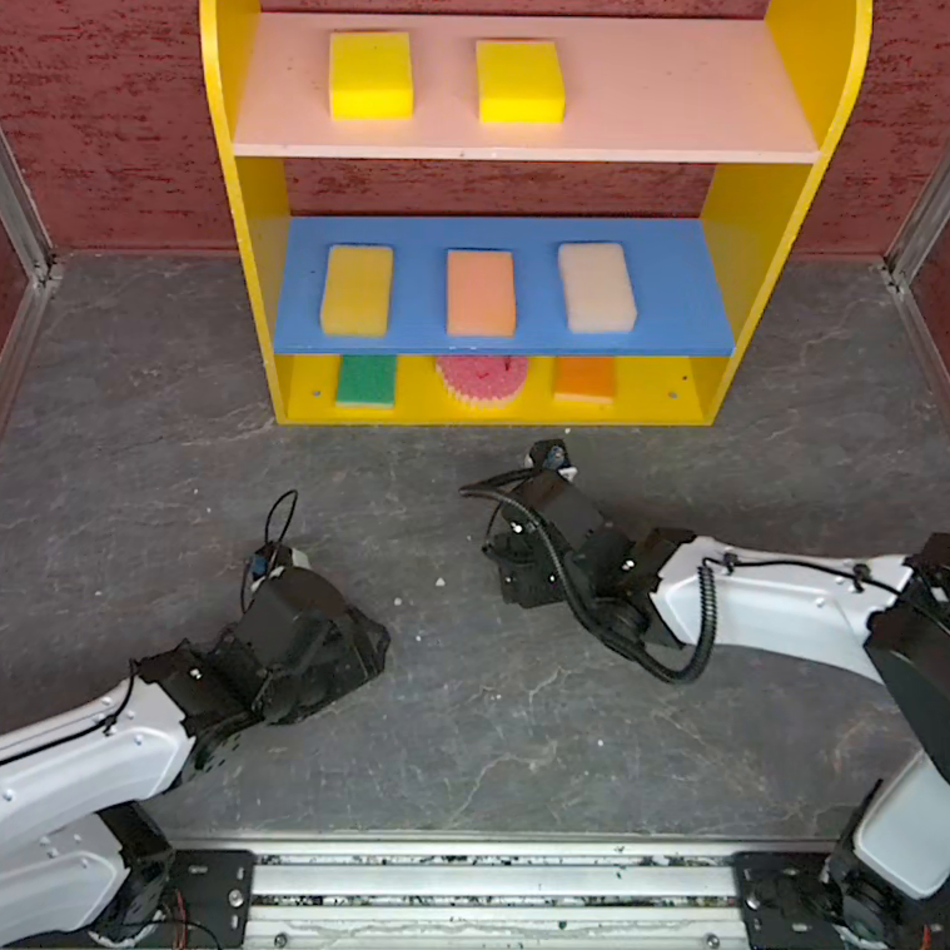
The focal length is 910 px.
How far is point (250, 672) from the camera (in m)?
0.67
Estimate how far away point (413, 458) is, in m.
1.04
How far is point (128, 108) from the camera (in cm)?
109.8
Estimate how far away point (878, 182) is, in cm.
118.2
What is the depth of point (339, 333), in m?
0.97
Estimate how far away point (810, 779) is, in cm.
82.2
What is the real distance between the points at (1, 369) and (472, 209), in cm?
64.6
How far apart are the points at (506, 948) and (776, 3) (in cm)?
86.9
